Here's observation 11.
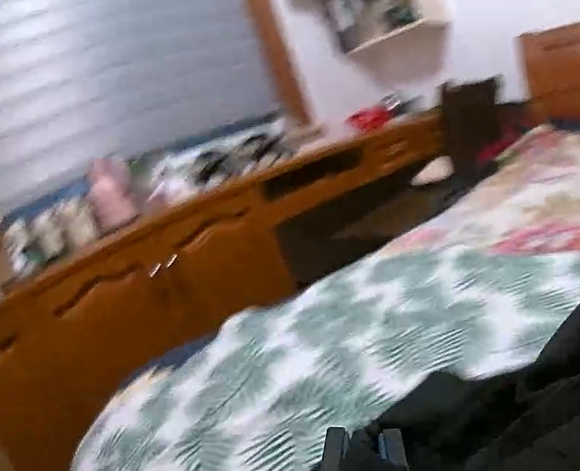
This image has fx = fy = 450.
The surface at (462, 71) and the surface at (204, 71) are 4.1 ft apart.
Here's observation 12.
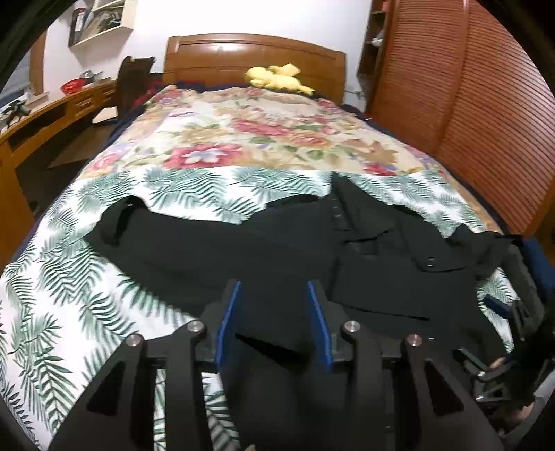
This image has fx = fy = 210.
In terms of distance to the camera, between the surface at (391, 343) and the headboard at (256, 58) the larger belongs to the headboard at (256, 58).
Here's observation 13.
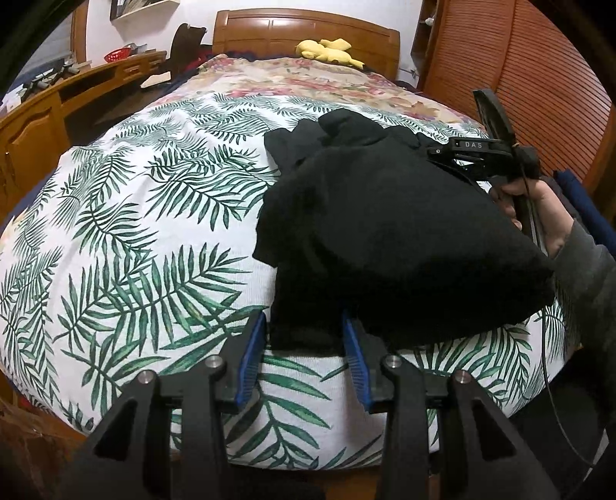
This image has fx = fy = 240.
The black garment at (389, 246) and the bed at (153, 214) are 0.7 ft apart.
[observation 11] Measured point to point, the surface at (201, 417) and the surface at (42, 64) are 5.3 ft apart.
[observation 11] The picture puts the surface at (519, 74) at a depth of 5.9 ft.
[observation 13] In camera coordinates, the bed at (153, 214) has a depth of 0.6 ft.
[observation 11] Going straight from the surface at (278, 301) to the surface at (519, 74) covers 5.0 ft.
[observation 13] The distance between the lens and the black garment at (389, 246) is 0.4 ft.
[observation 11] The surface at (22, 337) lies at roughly 3.2 ft from the camera.
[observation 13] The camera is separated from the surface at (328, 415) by 0.3 ft.
